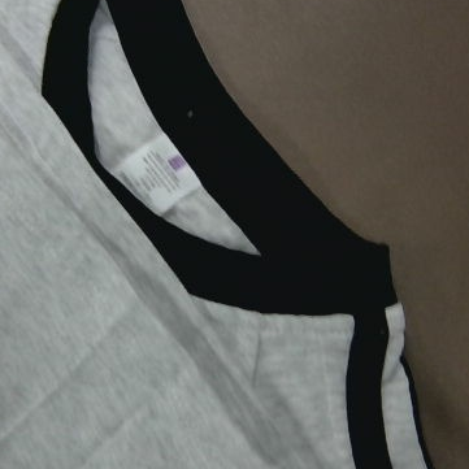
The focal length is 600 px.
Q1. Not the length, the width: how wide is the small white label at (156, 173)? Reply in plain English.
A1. It measures about 0.023 metres.

